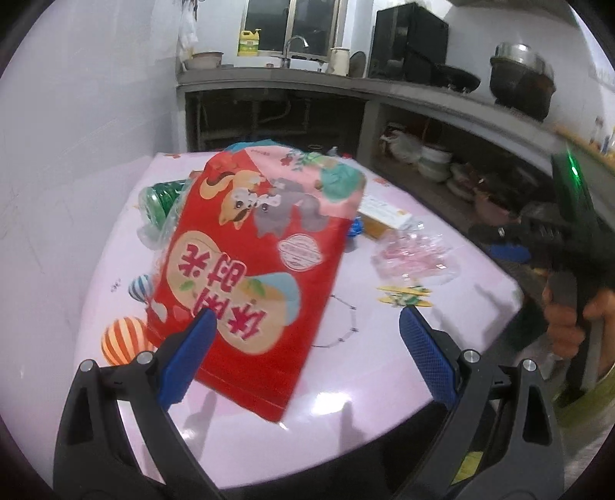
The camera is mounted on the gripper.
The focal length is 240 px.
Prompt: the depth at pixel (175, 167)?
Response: 0.503 meters

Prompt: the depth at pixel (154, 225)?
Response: 0.268 meters

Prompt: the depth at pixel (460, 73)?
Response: 0.684 meters

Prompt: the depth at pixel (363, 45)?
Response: 1.271 meters

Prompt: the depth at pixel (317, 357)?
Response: 0.189 meters

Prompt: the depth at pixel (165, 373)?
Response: 0.061 meters

